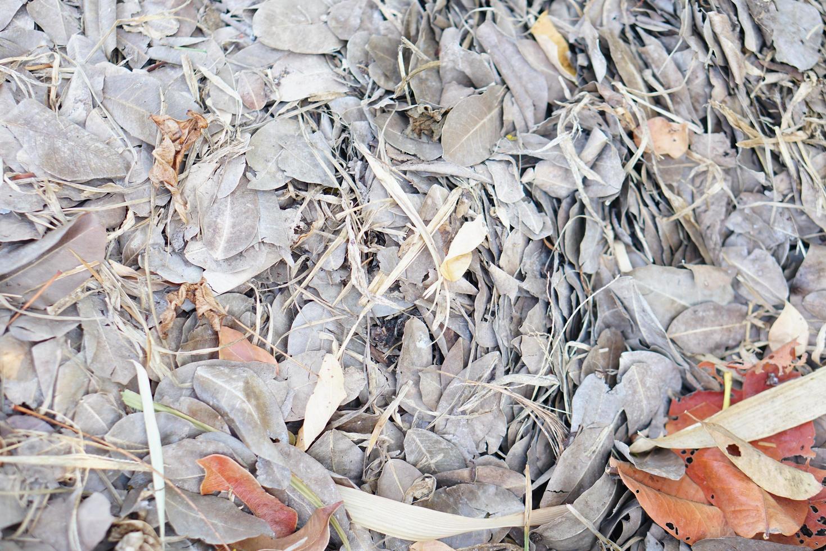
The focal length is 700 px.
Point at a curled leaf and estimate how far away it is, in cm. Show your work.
Pixel: (764, 466)
Edges: (703, 425), (813, 496)
Size in the image = √((813 − 703)² + (496 − 425)²) = 131 px
True size ≈ 6.2 cm
Depth = focal length × true size / size in the image = 700 × 6.2 / 131 = 33.1 cm
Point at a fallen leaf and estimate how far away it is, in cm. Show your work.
Pixel: (674, 507)
Edges: (611, 466), (734, 533)
Size in the image = √((734 − 611)² + (533 − 466)²) = 140 px
True size ≈ 6.6 cm
Depth = focal length × true size / size in the image = 700 × 6.6 / 140 = 33.0 cm
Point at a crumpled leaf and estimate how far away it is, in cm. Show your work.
Pixel: (247, 492)
Edges: (200, 459), (295, 528)
Size in the image = √((295 − 200)² + (528 − 459)²) = 117 px
True size ≈ 5.1 cm
Depth = focal length × true size / size in the image = 700 × 5.1 / 117 = 30.5 cm
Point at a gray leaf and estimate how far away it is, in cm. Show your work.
Pixel: (210, 519)
Edges: (166, 507), (271, 533)
Size in the image = √((271 − 166)² + (533 − 507)²) = 108 px
True size ≈ 4.6 cm
Depth = focal length × true size / size in the image = 700 × 4.6 / 108 = 29.8 cm
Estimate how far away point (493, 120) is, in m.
0.358
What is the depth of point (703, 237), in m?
0.385
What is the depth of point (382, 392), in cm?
34.8
